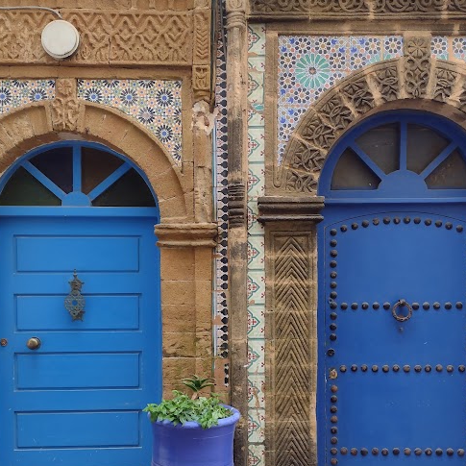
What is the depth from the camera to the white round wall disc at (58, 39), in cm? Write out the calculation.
Opposite edges: (60, 19), (60, 59)
Real span across the view ≈ 26.5 cm
Span in the image = 59 − 19 = 40 px
Focal length ≈ 550 px
Depth = focal length × real span / span in the image = 550 × 26.5 / 40 = 364.4 cm
